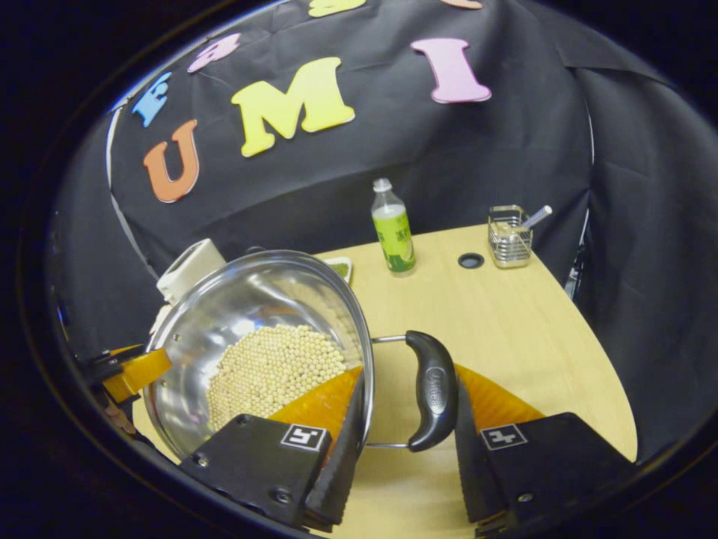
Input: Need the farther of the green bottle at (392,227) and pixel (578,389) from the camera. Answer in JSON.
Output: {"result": "green bottle at (392,227)"}
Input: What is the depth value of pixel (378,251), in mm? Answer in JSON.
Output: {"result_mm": 588}
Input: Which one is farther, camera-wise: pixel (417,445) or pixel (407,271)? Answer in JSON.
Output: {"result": "pixel (407,271)"}
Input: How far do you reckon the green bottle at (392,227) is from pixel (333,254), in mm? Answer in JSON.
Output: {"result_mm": 262}
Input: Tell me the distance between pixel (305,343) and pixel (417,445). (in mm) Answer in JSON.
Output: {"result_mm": 150}
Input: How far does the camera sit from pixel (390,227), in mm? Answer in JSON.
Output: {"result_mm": 417}
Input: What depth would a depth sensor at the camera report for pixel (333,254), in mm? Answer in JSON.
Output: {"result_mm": 642}
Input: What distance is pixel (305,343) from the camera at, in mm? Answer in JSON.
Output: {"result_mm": 206}
